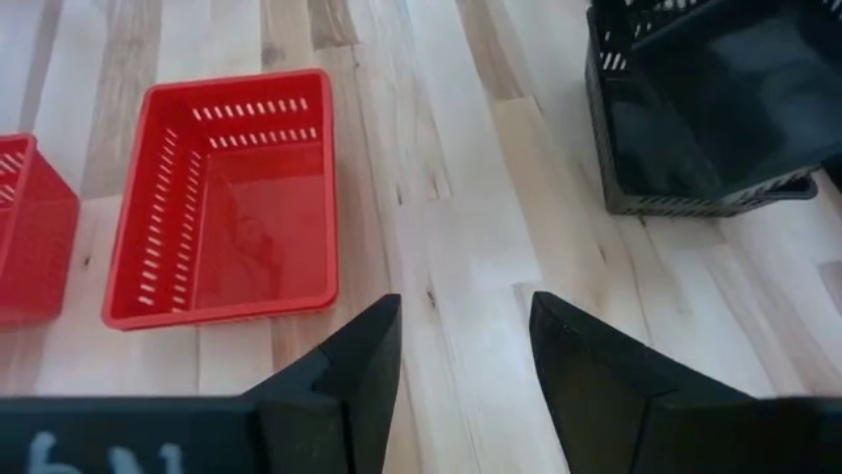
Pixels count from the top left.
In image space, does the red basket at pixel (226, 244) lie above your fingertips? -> yes
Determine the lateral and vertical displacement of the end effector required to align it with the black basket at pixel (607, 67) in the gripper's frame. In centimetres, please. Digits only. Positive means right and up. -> [12.2, 6.4]
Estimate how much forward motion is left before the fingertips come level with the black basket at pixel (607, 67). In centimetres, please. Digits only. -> 23.7
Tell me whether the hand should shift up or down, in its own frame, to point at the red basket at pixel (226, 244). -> down
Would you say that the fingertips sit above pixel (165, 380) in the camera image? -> yes
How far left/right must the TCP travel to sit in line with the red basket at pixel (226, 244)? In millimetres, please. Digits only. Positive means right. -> -141
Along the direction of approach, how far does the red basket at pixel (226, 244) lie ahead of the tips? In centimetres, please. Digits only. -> 16.9
